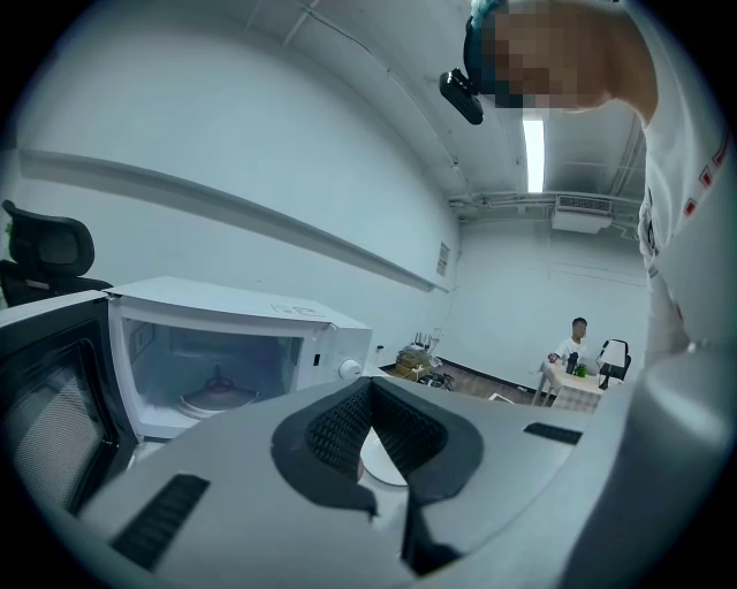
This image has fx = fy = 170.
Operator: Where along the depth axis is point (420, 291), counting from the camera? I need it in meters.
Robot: Around 2.72 meters
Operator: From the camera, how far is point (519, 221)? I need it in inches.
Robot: Around 100 inches
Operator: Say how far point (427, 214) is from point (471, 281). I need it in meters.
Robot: Around 1.63 meters
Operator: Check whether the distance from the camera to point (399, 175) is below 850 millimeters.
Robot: No
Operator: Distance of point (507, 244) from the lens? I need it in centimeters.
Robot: Around 268 centimeters
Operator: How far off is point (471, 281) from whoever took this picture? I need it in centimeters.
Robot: Around 306 centimeters
